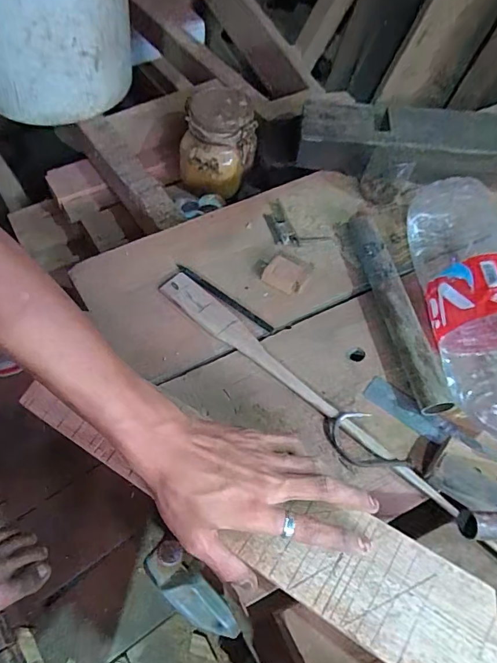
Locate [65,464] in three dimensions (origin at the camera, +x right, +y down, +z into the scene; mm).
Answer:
(-481, 351, 1038)

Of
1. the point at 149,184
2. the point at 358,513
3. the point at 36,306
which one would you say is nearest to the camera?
the point at 36,306

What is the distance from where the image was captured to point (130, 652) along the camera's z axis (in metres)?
0.831

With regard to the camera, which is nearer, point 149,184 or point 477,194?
point 477,194

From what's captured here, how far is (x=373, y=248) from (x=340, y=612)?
37.9cm

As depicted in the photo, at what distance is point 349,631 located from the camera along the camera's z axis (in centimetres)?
30.3

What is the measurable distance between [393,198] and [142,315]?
0.363 meters

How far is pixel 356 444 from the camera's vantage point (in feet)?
1.385

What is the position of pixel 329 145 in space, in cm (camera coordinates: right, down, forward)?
(9.9, -24.0, 60.9)

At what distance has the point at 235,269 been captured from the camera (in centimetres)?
52.6

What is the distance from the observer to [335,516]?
13.51 inches

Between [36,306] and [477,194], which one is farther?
[477,194]

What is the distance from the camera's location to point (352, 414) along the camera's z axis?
42.8 cm

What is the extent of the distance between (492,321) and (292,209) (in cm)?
26.6

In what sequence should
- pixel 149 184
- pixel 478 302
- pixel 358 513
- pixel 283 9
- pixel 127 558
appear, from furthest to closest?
pixel 283 9
pixel 127 558
pixel 149 184
pixel 478 302
pixel 358 513

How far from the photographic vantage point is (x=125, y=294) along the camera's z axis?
1.597 ft

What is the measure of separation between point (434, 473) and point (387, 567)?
10.8cm

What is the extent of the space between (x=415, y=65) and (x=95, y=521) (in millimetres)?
1166

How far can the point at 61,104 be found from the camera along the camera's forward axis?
67.3 cm

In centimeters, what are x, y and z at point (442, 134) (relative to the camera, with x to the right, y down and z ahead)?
(23.9, -24.8, 61.7)

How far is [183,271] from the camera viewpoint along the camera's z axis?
1.676 feet

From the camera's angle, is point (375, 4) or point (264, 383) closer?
point (264, 383)

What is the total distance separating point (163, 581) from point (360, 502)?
519 millimetres
